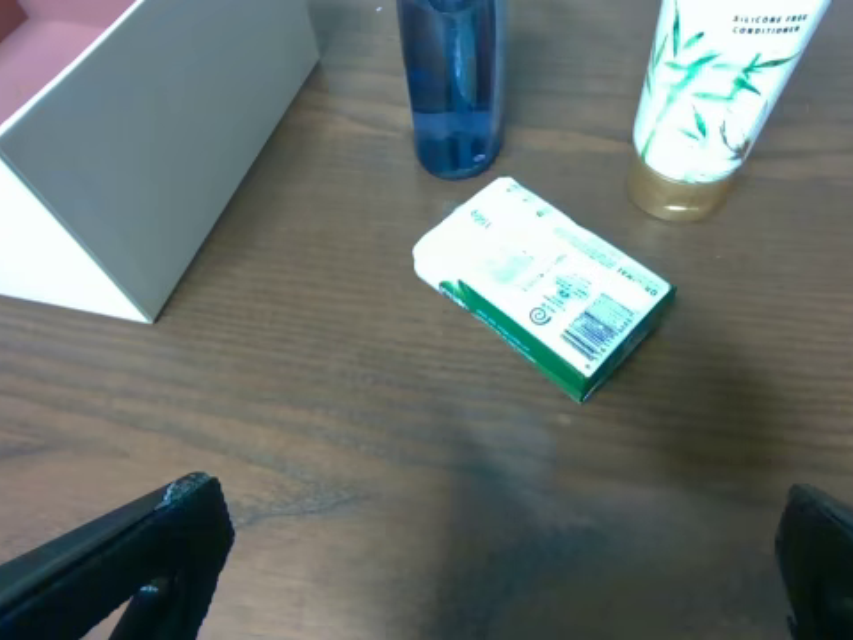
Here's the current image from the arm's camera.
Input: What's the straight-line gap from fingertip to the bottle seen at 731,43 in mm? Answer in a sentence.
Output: I estimate 179 mm.
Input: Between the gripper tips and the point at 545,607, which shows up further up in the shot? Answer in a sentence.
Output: In the shot, the gripper tips appear further up.
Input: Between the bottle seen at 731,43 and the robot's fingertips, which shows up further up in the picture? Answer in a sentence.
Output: In the picture, the bottle seen at 731,43 appears further up.
